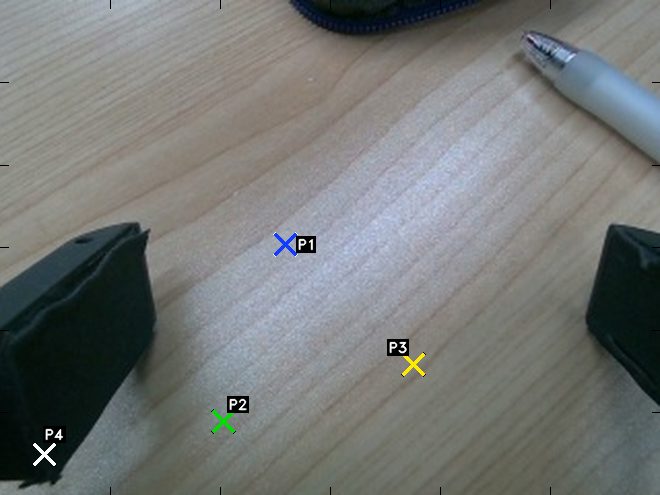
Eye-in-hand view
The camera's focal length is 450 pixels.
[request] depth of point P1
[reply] Roughly 4 inches.
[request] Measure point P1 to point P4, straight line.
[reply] Roughly 2 inches.
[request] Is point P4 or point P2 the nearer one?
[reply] Point P4.
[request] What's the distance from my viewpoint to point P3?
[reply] Roughly 4 inches.
